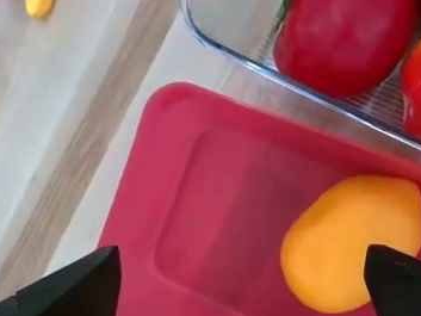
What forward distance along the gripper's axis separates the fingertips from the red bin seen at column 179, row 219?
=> approximately 14.1 centimeters
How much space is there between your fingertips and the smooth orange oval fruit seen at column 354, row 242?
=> approximately 9.4 centimeters
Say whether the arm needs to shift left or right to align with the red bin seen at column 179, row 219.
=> left
